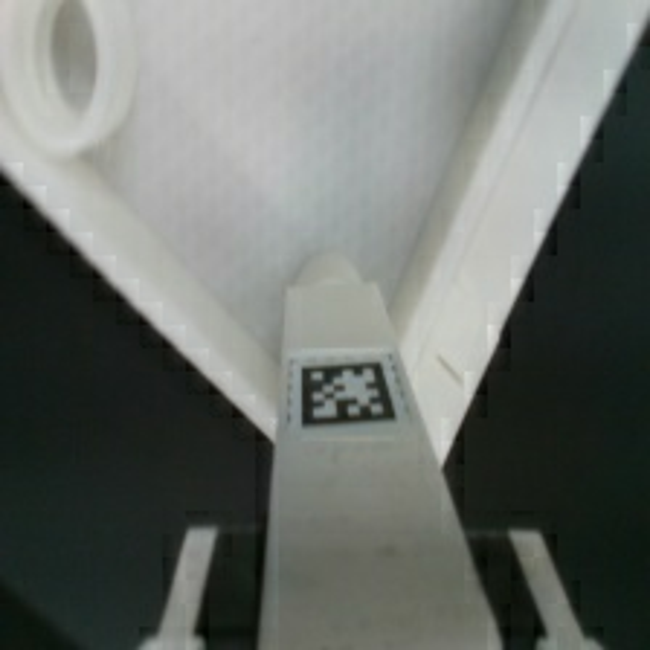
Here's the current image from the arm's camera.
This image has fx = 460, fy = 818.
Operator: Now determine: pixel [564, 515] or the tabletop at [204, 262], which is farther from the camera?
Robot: Probably pixel [564, 515].
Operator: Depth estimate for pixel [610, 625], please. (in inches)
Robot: Depth: 8.6in.
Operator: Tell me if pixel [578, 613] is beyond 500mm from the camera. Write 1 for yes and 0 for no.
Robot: 0
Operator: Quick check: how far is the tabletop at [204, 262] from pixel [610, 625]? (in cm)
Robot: It comes to 20.9cm.
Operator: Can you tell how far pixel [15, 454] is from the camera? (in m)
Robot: The depth is 0.187m.
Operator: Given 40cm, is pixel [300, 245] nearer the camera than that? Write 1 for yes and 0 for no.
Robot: 1
